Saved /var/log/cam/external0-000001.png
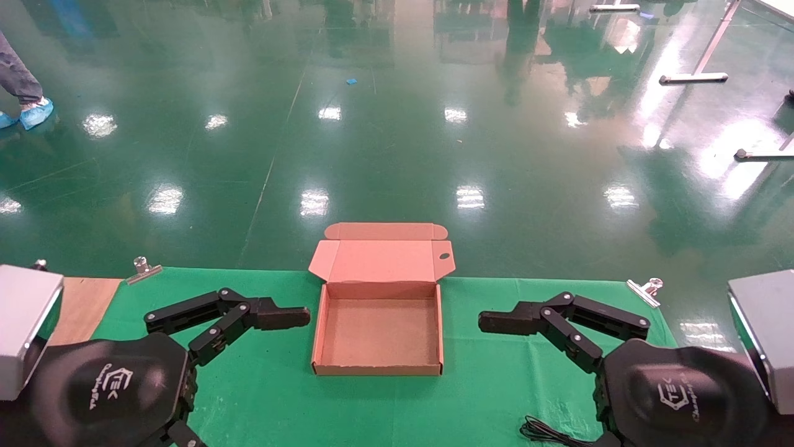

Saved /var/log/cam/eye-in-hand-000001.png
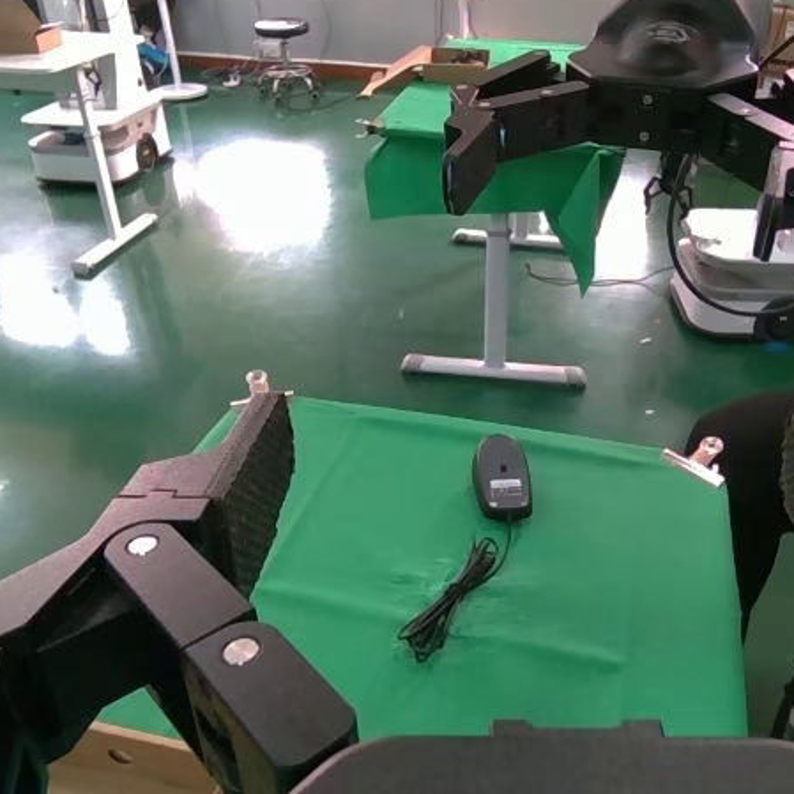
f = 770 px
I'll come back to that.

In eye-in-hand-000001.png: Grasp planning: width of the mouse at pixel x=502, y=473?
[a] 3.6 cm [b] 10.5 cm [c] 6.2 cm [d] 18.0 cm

c

